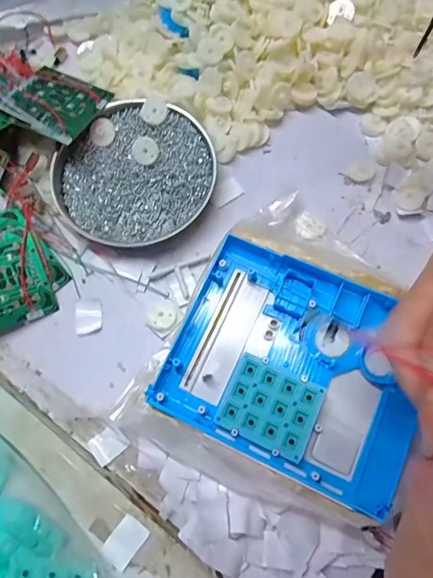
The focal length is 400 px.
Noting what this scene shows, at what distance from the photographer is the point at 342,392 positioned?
10.86 inches

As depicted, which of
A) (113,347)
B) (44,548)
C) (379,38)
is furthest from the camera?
(379,38)

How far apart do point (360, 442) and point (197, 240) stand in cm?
19.6

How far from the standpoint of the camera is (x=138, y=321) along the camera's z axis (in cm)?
32.2

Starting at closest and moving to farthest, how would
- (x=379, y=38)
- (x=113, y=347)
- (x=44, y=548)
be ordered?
(x=44, y=548), (x=113, y=347), (x=379, y=38)

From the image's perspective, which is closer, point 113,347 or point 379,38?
point 113,347

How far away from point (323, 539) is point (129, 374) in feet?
0.583

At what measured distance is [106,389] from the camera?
306mm

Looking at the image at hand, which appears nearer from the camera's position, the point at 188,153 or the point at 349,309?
the point at 349,309

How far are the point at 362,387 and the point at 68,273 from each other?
246 mm

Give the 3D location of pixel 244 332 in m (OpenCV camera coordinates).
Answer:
(0.020, 0.031, 0.285)

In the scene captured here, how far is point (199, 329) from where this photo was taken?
11.42 inches

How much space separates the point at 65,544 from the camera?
0.256 m

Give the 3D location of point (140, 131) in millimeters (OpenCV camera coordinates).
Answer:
(-67, -139, 351)

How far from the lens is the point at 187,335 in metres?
0.287

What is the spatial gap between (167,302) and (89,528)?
16.7 centimetres

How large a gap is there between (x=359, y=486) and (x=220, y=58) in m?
0.354

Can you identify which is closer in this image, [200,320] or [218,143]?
[200,320]

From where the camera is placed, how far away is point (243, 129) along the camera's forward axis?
1.155ft

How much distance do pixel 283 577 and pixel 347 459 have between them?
0.086 meters

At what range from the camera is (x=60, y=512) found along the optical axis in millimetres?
272

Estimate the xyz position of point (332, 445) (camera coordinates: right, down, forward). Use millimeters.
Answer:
(77, 103, 263)

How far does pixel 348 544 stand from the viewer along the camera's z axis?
10.43 inches
